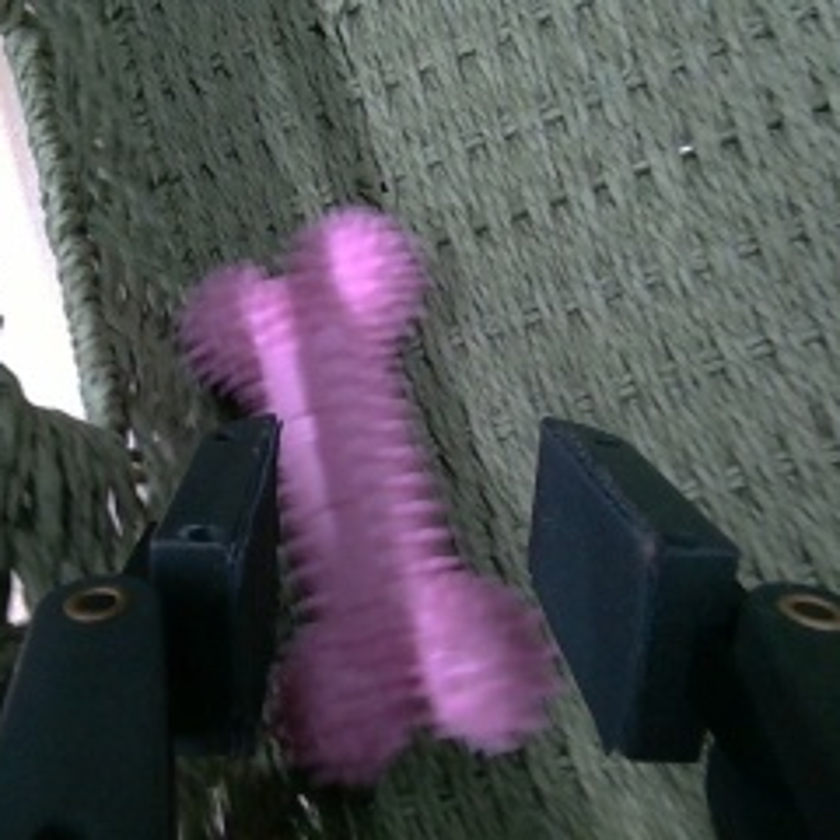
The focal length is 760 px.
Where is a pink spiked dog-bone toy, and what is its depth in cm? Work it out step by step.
Pixel: (418, 652)
Endpoints: (275, 282), (427, 725)
Size in pixels = √((427 - 275)² + (725 - 282)²) = 468 px
Actual size ≈ 9.8 cm
Depth = focal length × actual size / size in pixels = 760 × 9.8 / 468 = 15.9 cm
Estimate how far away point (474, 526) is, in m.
0.182
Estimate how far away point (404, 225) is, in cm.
19.5
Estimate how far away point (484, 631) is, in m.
0.142
